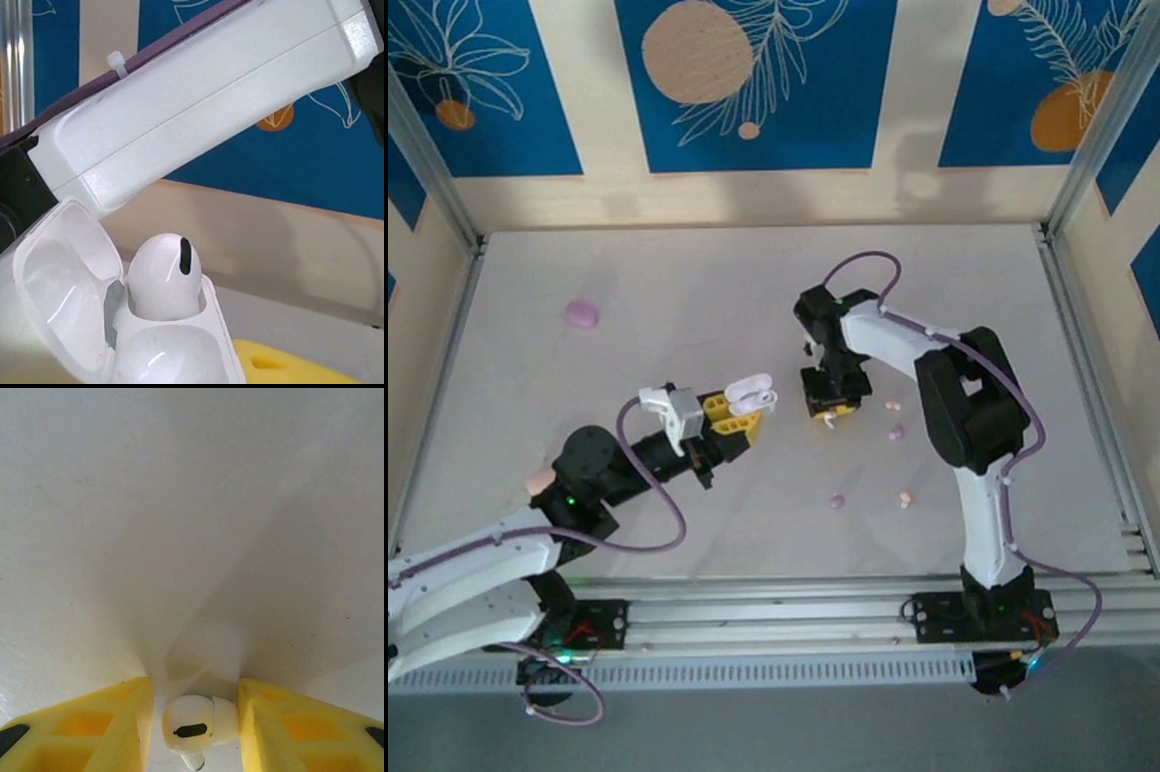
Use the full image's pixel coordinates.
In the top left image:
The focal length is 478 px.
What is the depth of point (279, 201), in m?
0.726
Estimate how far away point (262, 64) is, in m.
0.231
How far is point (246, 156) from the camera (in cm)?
73.2
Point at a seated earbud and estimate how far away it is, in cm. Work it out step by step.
Pixel: (165, 275)
Opposite edges: (127, 276), (201, 276)
Apparent size = 201 - 127 = 74 px
Real size ≈ 1.4 cm
Distance = focal length * real size / apparent size = 478 * 1.4 / 74 = 9.0 cm
